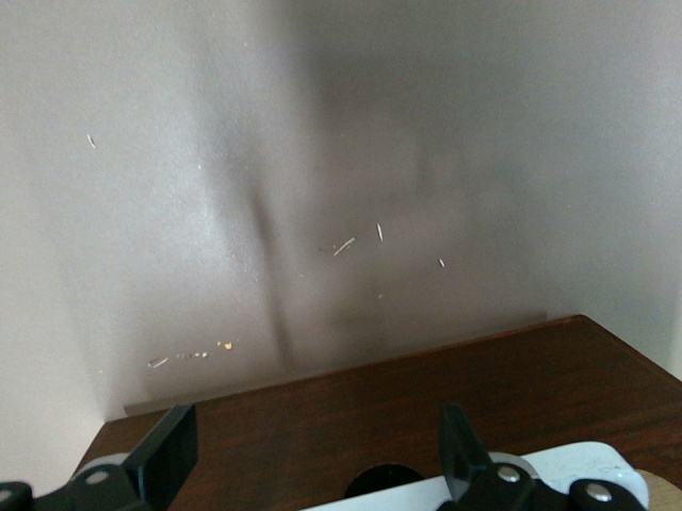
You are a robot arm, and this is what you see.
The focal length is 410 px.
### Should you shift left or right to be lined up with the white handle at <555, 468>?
Right.

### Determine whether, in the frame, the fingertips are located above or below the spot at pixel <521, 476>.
Above.

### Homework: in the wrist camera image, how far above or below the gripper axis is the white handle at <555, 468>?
Down: 1.1 cm.

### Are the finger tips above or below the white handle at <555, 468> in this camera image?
Above.

